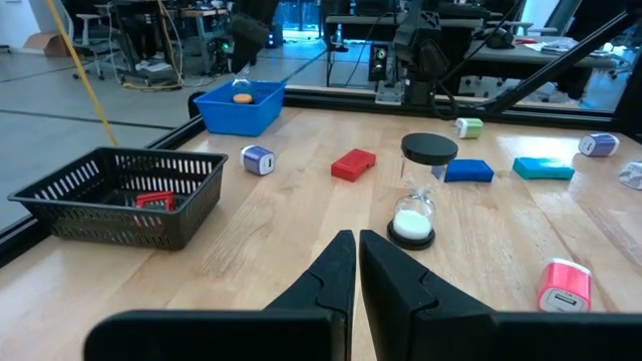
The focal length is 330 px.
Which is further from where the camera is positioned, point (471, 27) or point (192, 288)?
point (471, 27)

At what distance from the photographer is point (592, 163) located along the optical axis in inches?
18.13

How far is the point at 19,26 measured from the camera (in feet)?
15.226

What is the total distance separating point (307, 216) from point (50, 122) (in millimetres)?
3459

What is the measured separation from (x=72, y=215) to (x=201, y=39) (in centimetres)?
411.6

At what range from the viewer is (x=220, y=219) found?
0.338 m

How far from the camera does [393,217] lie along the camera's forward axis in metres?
0.315

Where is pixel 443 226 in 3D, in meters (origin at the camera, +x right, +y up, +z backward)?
(0.123, -0.043, -0.333)

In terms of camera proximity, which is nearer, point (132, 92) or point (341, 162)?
point (341, 162)

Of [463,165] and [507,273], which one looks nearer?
[507,273]

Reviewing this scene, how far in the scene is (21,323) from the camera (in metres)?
0.229

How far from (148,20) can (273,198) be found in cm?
415.3

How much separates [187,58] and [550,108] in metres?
4.225

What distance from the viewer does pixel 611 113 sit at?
22.92 inches

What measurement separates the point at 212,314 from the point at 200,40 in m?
4.420

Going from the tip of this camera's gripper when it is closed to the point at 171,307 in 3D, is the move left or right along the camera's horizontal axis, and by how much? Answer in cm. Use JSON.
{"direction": "left", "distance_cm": 12.5}

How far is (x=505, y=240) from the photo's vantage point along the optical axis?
1.033ft

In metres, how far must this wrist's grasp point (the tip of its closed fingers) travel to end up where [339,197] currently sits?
0.269

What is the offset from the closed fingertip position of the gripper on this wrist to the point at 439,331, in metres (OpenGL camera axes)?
(0.008, -0.003, 0.061)

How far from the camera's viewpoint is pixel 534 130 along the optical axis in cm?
57.4

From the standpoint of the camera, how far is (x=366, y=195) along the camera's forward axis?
38.3 centimetres

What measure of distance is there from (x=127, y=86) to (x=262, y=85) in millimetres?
3884

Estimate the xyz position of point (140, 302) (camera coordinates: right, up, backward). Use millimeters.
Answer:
(-140, -90, -246)

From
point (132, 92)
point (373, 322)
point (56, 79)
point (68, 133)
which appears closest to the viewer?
point (373, 322)

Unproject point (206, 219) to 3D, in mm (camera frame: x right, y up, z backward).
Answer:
(-122, -36, -338)

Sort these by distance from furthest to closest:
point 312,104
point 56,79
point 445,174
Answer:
point 56,79
point 312,104
point 445,174

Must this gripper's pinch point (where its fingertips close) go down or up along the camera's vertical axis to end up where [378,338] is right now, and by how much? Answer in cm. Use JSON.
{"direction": "down", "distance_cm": 2.1}
